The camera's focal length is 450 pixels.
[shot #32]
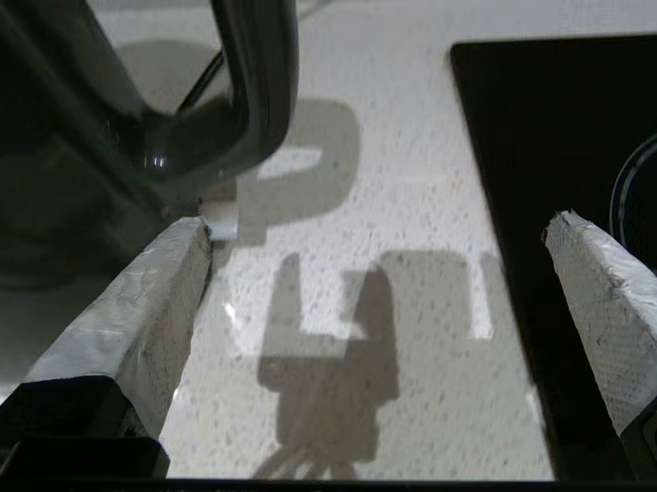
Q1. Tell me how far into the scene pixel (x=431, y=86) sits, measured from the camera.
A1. About 300 millimeters

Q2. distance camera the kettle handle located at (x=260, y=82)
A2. About 123 millimeters

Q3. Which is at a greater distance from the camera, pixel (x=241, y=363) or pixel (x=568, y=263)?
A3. Pixel (x=241, y=363)

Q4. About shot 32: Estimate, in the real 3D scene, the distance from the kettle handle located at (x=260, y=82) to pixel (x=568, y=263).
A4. About 97 millimeters

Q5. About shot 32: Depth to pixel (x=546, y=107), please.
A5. About 291 millimeters

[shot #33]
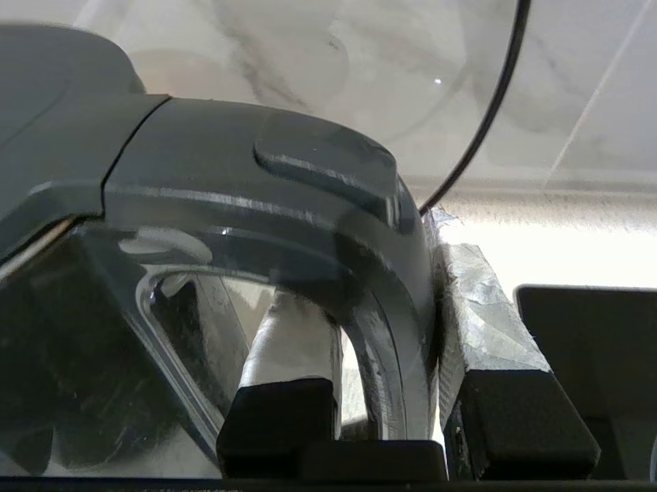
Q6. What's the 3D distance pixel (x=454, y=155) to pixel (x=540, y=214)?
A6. About 108 millimeters

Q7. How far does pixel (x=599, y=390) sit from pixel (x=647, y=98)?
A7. About 217 millimeters

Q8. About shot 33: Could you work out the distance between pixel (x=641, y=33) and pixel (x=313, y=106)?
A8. About 216 millimeters

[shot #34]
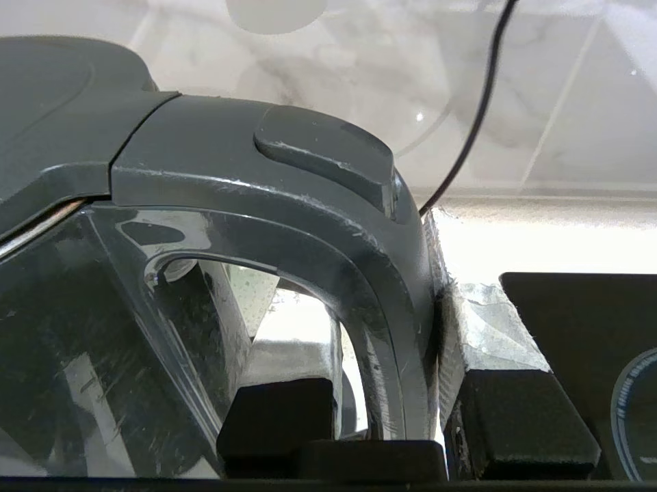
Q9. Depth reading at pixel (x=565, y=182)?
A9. About 459 millimeters

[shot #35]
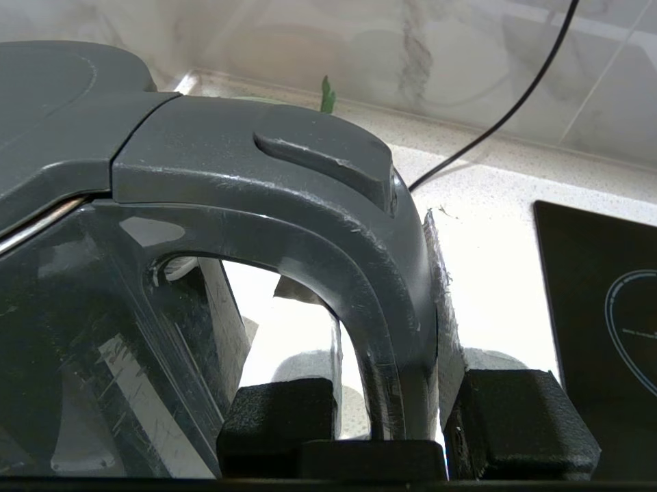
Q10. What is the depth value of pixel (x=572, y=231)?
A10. About 555 millimeters

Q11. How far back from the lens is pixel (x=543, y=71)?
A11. About 492 millimeters

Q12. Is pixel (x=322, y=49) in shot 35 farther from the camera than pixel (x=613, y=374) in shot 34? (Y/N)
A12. Y

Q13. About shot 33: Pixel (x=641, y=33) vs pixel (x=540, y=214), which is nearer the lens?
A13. Pixel (x=641, y=33)

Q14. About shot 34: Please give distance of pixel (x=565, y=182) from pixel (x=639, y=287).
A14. About 133 millimeters

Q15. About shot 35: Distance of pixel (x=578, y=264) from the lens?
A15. About 519 millimeters

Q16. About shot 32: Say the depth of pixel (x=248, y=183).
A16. About 269 millimeters

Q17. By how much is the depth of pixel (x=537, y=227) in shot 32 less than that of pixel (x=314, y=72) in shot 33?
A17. 53 millimeters

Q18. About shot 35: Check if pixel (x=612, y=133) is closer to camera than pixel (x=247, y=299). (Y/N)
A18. N

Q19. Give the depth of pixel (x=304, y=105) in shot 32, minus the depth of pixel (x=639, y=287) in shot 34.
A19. -156 millimeters

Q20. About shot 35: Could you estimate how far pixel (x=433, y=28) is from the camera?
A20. About 517 millimeters

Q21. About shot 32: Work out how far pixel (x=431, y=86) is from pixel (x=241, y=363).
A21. About 215 millimeters

